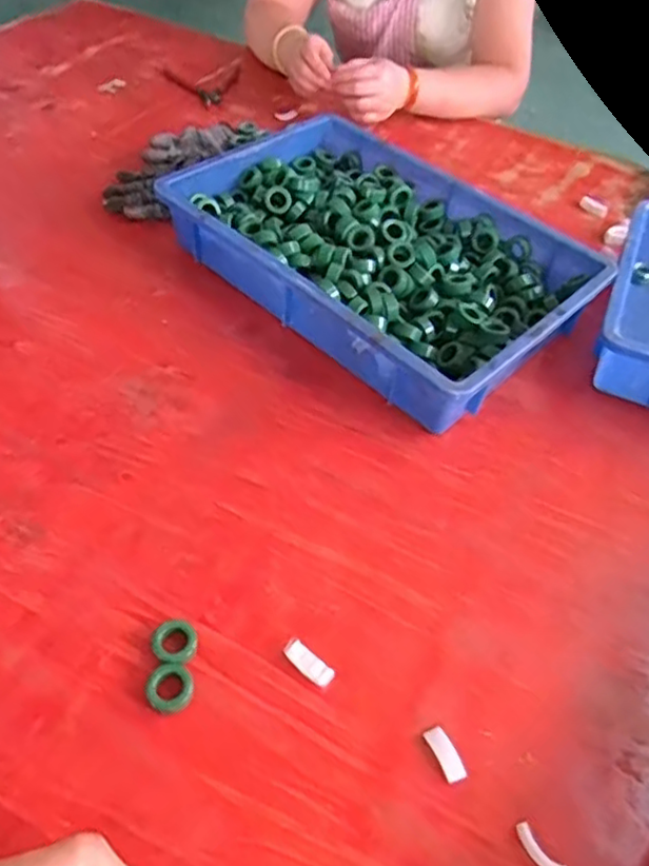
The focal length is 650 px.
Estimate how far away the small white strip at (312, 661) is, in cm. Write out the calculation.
Edges: (286, 644), (330, 682)
Real size ≈ 4.1 cm
Apparent size = sqrt((330 - 286)^2 + (682 - 644)^2) = 58 px
Depth = focal length * real size / apparent size = 650 * 4.1 / 58 = 45.9 cm
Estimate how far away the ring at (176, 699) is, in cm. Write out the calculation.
Edges: (169, 663), (169, 714)
Real size ≈ 3.5 cm
Apparent size = 714 - 663 = 51 px
Depth = focal length * real size / apparent size = 650 * 3.5 / 51 = 44.6 cm
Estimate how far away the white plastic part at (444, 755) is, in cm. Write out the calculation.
Edges: (430, 728), (460, 782)
Real size ≈ 4.1 cm
Apparent size = sqrt((460 - 430)^2 + (782 - 728)^2) = 62 px
Depth = focal length * real size / apparent size = 650 * 4.1 / 62 = 43.0 cm
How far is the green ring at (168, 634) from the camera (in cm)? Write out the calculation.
Edges: (150, 641), (197, 641)
Real size ≈ 3.4 cm
Apparent size = 197 - 150 = 47 px
Depth = focal length * real size / apparent size = 650 * 3.4 / 47 = 47.0 cm
